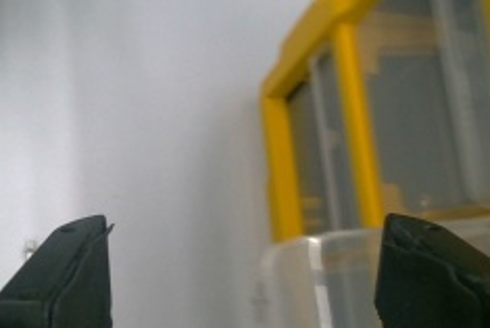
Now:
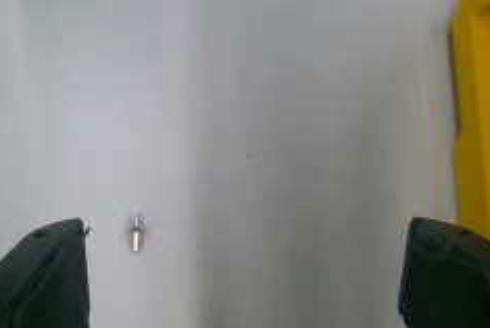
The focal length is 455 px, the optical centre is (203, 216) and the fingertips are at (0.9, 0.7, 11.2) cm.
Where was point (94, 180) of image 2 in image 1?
[0, 217]
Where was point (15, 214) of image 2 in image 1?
out of view
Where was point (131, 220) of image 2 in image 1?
[27, 244]
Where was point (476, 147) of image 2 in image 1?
[276, 186]
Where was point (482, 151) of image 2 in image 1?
[279, 189]
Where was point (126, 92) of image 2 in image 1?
[23, 154]
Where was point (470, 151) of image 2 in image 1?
[273, 189]
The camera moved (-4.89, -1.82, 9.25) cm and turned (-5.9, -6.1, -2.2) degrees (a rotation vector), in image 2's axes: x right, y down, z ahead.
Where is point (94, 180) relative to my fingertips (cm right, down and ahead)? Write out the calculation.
Same point in image 1: (0, 217)
Lens distortion: small
With the camera's turn undone = (0, 217) rotated by (5.9, 6.1, 2.2) degrees = (56, 164)
Parallax in x = 56 - 94 = -38 px
Pixels from centre = 56 - 203 = -147 px
Depth = (focal length * move right - pixels from centre * move ahead) / parallax = (455 * (-4.89) - (-147) * 9.25) / (-38) = (-2224.95 - (-1359.75)) / (-38) = -865.2 / (-38) = 22.8 cm
Right of the camera = (x - centre x) * depth / focal length = (94 - 203) * 22.8 / 455 = -5.5 cm
Down from the camera = (y - centre y) * depth / focal length = (180 - 216) * 22.8 / 455 = -1.8 cm
Offset = (right, down, depth) - fingertips = (-5.5, -1.8, 22.8) - (0.9, 0.7, 11.2) = (-6.4, -2.5, 11.6) cm
Is that point where the fingertips would close? no
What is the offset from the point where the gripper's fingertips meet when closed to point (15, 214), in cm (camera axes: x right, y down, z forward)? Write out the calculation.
Same point in image 1: out of view, so can't triangulate
Depth ≈ 21.4 cm
Right of the camera = (x - centre x) * depth / focal length = (15 - 203) * 21.4 / 455 = -8.8 cm
Down from the camera = (y - centre y) * depth / focal length = (214 - 216) * 21.4 / 455 = -0.1 cm
Offset = (right, down, depth) - fingertips = (-8.8, -0.1, 21.4) - (0.9, 0.7, 11.2) = (-9.7, -0.8, 10.2) cm
Is that point where the fingertips would close? no
